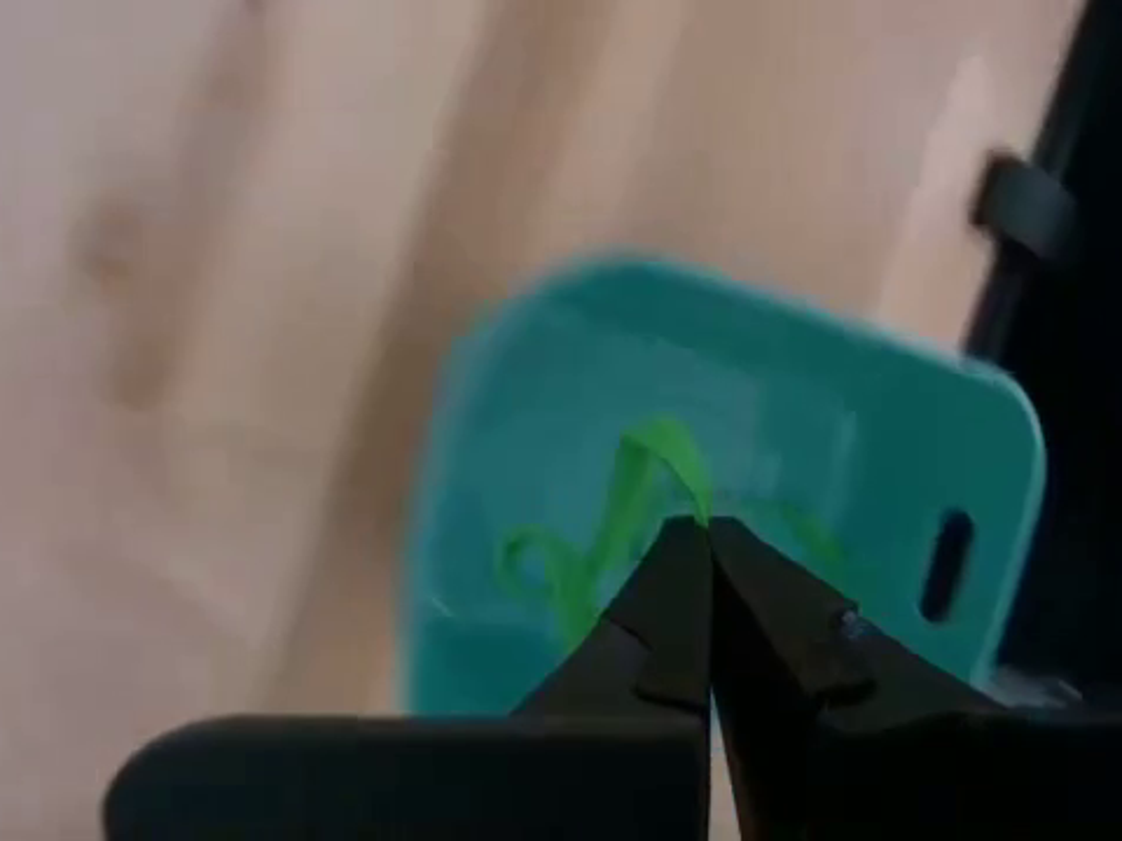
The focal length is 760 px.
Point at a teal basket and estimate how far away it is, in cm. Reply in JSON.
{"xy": [866, 435], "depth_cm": 23.4}
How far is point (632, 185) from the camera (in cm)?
19.5
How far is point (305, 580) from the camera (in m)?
0.177
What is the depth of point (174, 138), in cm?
14.8
